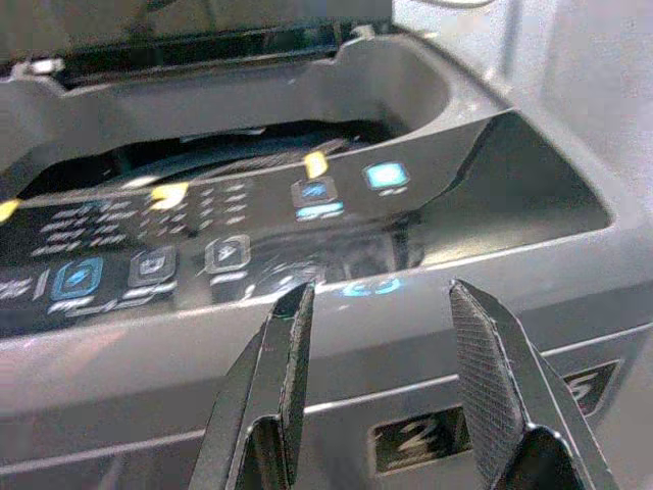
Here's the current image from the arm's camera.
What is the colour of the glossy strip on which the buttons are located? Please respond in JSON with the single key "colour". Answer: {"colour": "black"}
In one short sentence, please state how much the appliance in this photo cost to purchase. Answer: The purchase price of the appliance cannot be determined from the photo.
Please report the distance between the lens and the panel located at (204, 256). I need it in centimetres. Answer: 18.8 centimeters
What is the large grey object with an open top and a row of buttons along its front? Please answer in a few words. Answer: A top-loading washing machine.
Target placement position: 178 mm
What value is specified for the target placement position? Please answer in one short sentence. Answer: The specified target placement position is 178 mm.
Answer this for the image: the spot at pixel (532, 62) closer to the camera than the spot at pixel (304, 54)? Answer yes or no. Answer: no
